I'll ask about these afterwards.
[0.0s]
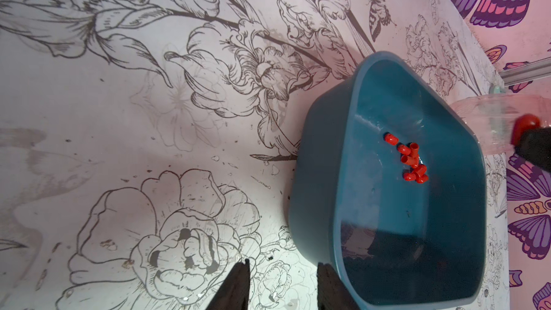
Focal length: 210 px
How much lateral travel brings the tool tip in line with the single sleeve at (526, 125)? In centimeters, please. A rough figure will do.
right 31
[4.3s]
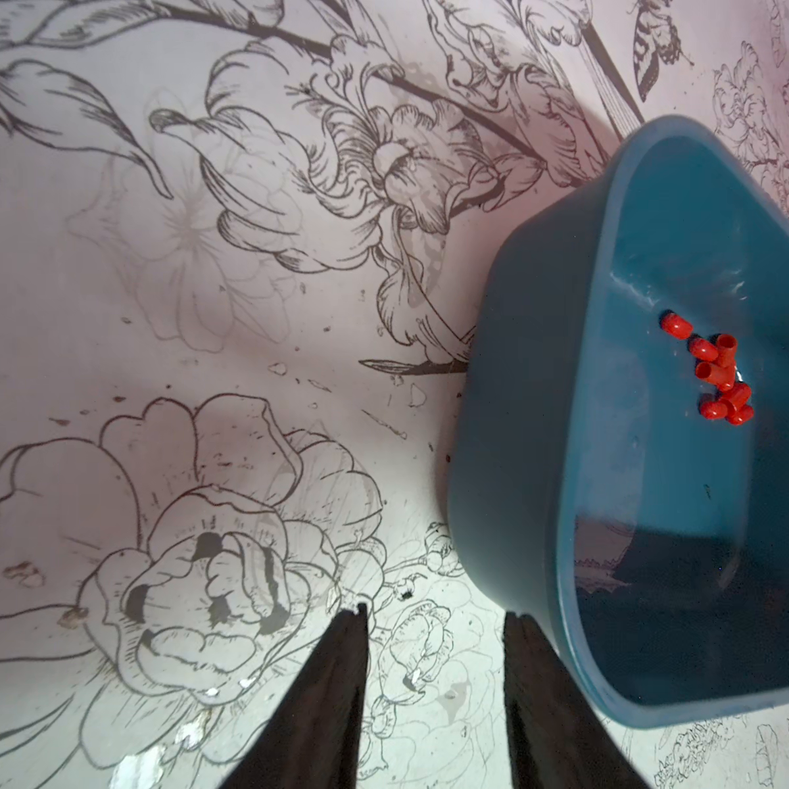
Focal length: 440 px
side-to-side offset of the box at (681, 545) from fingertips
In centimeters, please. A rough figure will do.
right 13
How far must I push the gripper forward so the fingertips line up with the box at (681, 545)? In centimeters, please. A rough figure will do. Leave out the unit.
12
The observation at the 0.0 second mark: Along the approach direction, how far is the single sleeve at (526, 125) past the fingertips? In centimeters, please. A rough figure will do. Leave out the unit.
19
